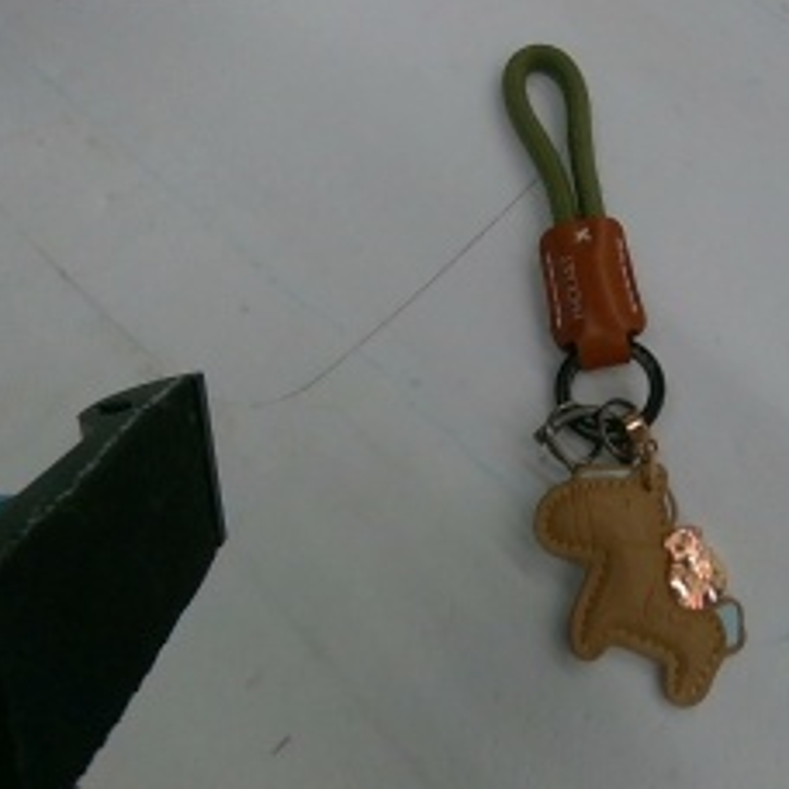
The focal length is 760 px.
If the camera pans right, will the tan animal charm drift toward the middle of the frame? -> Yes.
If objects in the photo were listed from top to bottom, which of the brown tag @ (600, 316) or the tan animal charm would come earlier? -> The brown tag.
Which side edge of the image, right or left, would the brown tag @ (600, 316) reach if pushed sideways along the longest route out? -> Left.
To centre the tan animal charm by extending the frame, which side should I extend, left or right? -> Right.
To centre the brown tag @ (600, 316) by extending the frame, which side should I extend, left or right? -> Right.
